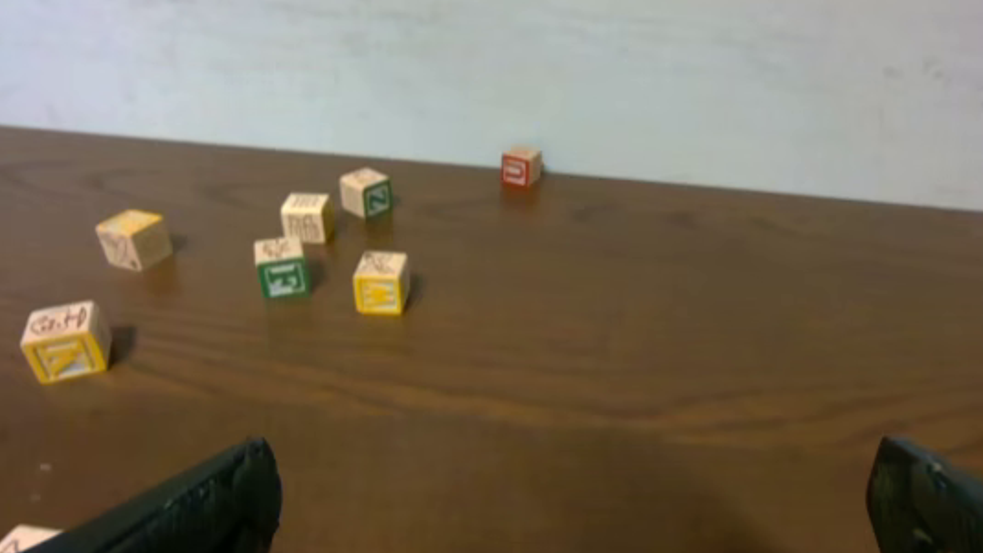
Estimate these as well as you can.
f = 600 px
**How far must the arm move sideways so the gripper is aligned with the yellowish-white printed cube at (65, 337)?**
left: 0.27 m

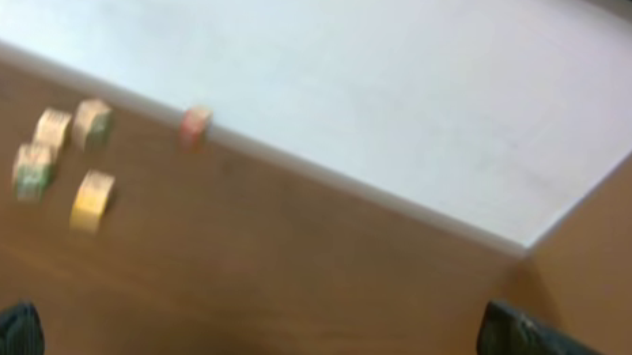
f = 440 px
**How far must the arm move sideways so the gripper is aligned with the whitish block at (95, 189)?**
left: 0.17 m

